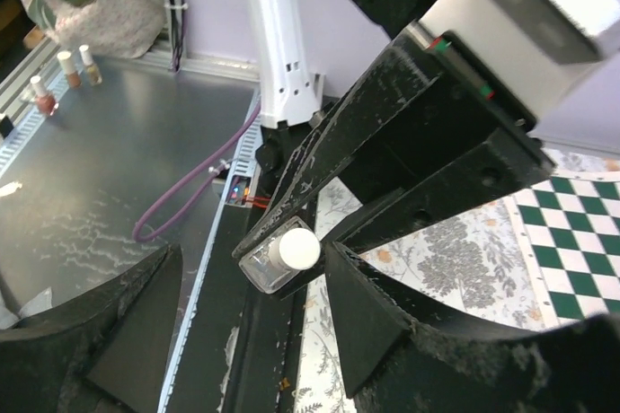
<question>how wide would u say the cap located at (299, 242) is</question>
<answer>0.015 m.</answer>
<question>depth from camera for the small polish bottle located at (90, 66)
A) 4.739 m B) 1.312 m C) 0.690 m D) 2.494 m</question>
<answer>C)</answer>
<question>Measure the straight-line distance from the cap located at (299, 242) to the small polish bottle located at (90, 66).
A) 0.276 m B) 0.680 m C) 0.433 m D) 0.176 m</question>
<answer>B)</answer>
